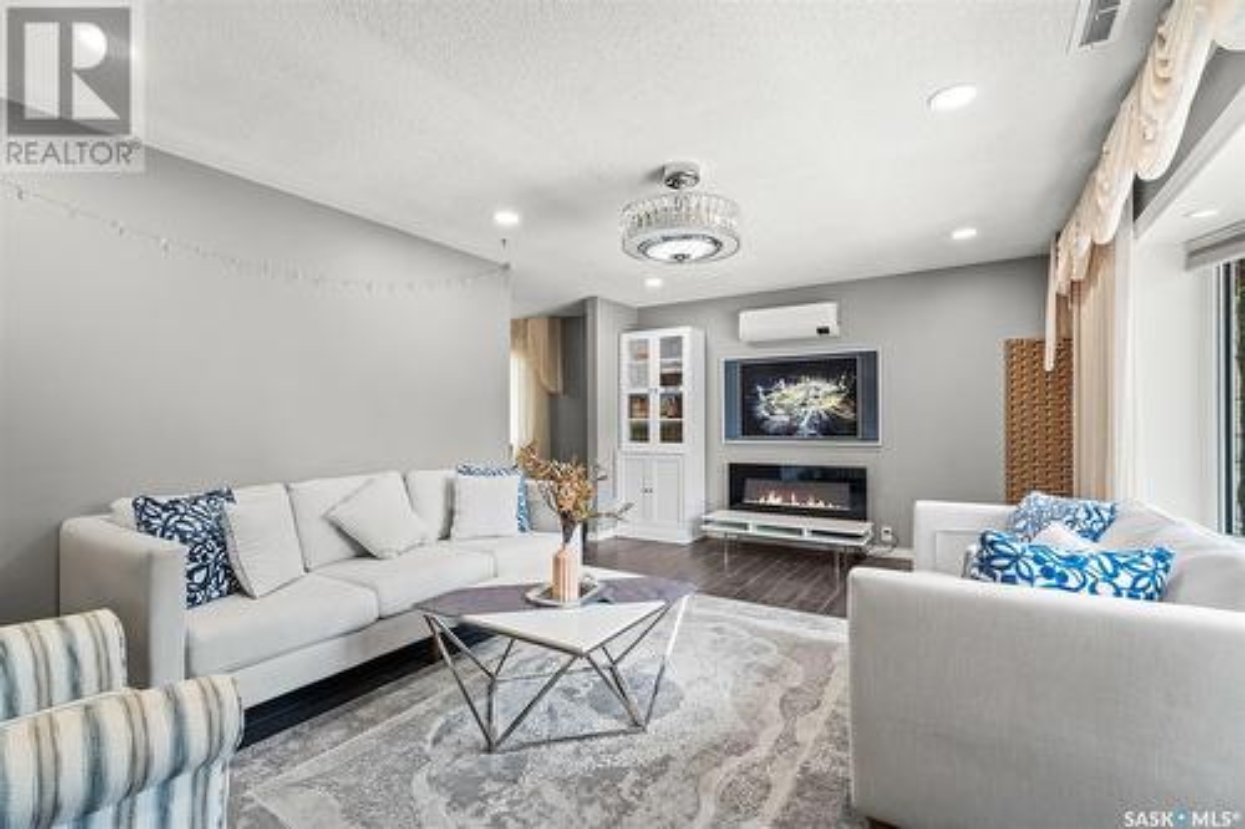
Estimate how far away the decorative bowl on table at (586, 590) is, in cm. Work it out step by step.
Opposite edges: (525, 600), (603, 587)
True size ≈ 31.9 cm
Size in pixels = sqrt((603 - 525)^2 + (600 - 587)^2) = 79 px
Focal length ≈ 560 px
Depth = focal length * true size / size in pixels = 560 * 31.9 / 79 = 226.1 cm
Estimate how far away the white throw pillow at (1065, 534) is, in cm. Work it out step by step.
Opposite edges: (1037, 532), (1099, 548)
True size ≈ 21.0 cm
Size in pixels = sqrt((1099 - 1037)^2 + (548 - 532)^2) = 64 px
Depth = focal length * true size / size in pixels = 560 * 21.0 / 64 = 183.8 cm
